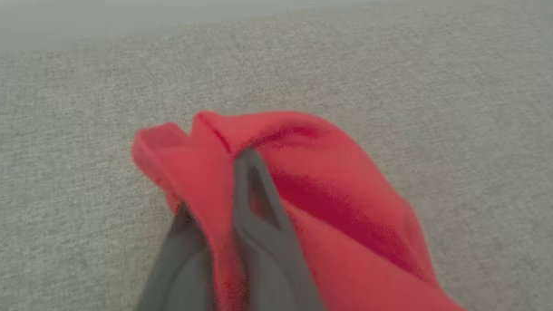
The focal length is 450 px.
(1) What distance is there between point column 253, row 54 and point column 53, row 91 in mm?
Solution: 108 mm
(2) What depth does the camera see point column 439, row 166 at in mm?
Solution: 216 mm
(3) Looking at this photo, what's the depth of point column 96, row 63 in mm?
Solution: 232 mm
(4) Now determine: point column 482, row 281 or point column 53, row 91, which is farther from the camera?
Solution: point column 53, row 91
